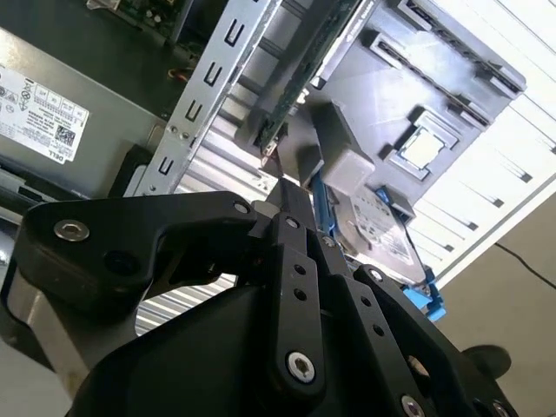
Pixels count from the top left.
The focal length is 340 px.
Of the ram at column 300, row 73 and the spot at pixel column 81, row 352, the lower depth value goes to the spot at pixel column 81, row 352.
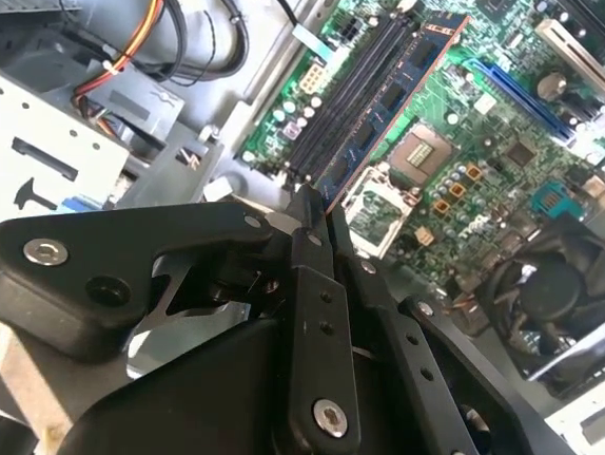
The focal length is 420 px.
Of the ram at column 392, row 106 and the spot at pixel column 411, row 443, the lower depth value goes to the spot at pixel column 411, row 443.
